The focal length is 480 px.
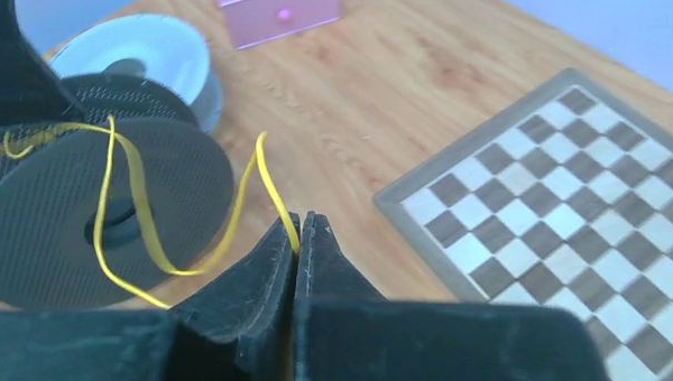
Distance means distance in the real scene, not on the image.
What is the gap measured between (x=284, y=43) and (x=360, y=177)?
0.232m

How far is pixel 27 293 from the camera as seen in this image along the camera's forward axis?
0.344 m

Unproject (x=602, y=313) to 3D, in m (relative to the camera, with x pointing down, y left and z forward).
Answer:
(0.103, -0.225, 0.420)

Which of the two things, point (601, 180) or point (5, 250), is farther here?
point (601, 180)

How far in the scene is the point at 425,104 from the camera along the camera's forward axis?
56.8 cm

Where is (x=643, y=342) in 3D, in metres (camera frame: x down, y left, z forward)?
(0.124, -0.250, 0.408)

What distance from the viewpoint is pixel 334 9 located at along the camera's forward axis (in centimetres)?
63.2

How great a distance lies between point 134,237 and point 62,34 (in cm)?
47.1

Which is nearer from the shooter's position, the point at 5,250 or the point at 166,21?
the point at 5,250

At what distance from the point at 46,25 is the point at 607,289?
760 mm

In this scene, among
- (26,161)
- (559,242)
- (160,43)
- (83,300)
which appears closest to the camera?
(26,161)

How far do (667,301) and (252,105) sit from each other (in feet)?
1.507

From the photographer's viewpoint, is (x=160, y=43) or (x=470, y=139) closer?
(x=470, y=139)

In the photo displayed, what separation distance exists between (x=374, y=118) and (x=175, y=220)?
267mm

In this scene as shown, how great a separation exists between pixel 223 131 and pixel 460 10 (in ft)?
1.166

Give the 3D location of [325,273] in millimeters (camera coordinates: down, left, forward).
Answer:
(16, 2, 93)

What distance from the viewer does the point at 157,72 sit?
1.731ft

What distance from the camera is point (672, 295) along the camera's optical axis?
42.5cm

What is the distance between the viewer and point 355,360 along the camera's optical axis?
0.032 m

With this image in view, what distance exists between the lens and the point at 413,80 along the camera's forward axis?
0.587m

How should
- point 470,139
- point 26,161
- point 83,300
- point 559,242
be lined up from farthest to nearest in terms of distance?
point 470,139 > point 559,242 > point 83,300 > point 26,161

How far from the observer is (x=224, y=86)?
0.598 m

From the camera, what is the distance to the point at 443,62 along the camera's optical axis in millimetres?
600
